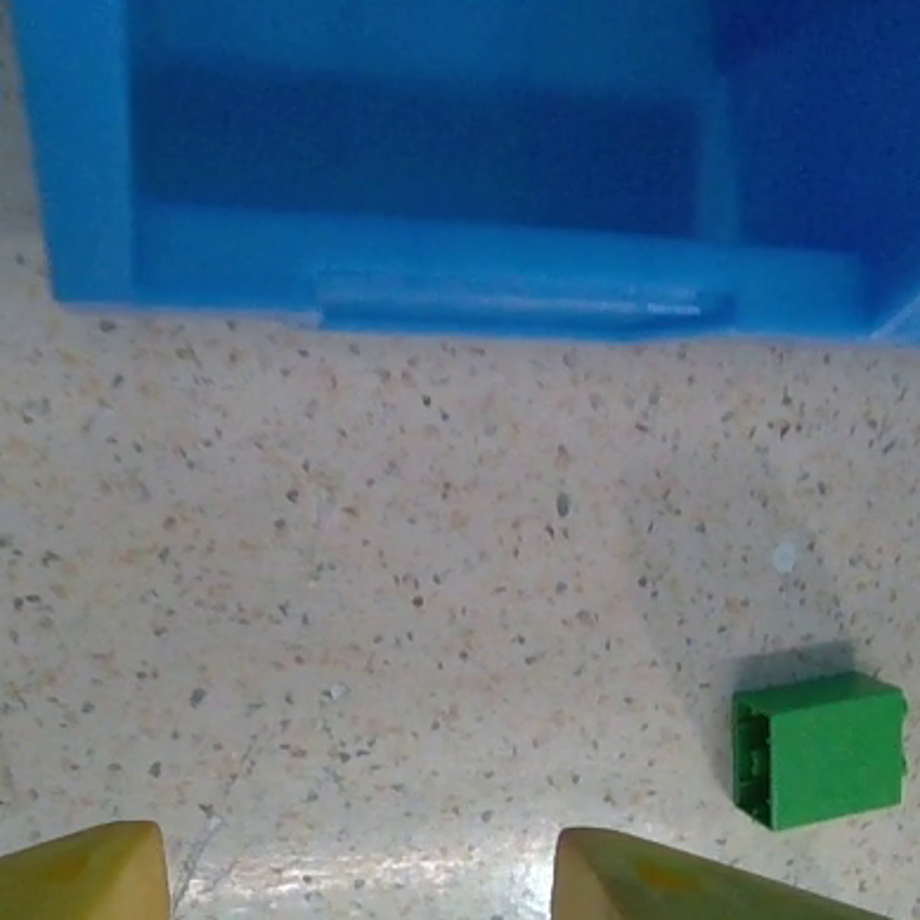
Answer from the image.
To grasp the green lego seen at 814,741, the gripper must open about 4.2 cm.
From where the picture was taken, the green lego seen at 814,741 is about 22.5 cm away.
